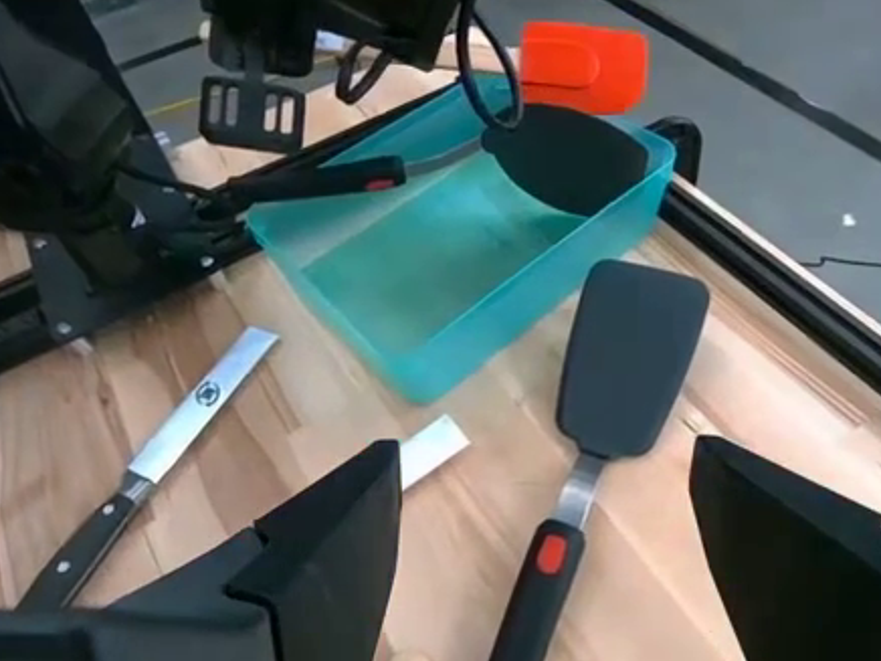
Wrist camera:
**Question:** Camera view: the black turner at (641,310) left or right of the gripper?
**Answer:** right

**Question:** The black turner at (641,310) is how far from the camera? (in cm) A rough figure will do.
**Answer:** approximately 41cm

